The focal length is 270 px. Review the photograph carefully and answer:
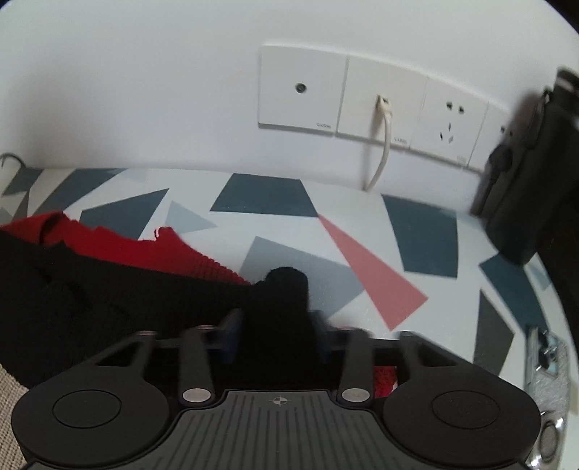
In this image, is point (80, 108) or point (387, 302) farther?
point (80, 108)

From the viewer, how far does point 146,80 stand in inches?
9.68

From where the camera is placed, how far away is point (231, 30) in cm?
20.2

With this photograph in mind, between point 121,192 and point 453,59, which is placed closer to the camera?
point 453,59

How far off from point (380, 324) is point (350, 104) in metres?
0.214

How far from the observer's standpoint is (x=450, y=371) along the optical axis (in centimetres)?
5.8

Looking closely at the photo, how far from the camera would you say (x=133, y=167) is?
327 mm

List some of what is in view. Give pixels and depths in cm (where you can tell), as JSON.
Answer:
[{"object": "socket panel", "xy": [376, 104], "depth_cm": 23.9}, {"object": "black bag", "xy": [528, 188]}, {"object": "red band", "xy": [173, 253]}, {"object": "plugged white cable", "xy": [388, 132]}, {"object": "black band", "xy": [109, 289]}]

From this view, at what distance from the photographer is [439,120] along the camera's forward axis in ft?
0.767

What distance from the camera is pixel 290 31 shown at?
19.9 centimetres

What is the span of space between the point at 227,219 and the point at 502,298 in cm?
29.7

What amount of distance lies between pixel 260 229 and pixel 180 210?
0.288 feet

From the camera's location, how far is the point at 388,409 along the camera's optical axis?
0.050 m

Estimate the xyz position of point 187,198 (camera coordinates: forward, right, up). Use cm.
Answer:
(28.0, -9.7, 5.6)

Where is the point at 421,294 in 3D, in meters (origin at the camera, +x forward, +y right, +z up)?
(0.210, 0.124, -0.039)

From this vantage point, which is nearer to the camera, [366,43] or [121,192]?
[366,43]

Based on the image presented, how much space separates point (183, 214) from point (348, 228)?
16.5 cm

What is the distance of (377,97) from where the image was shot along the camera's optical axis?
0.233m
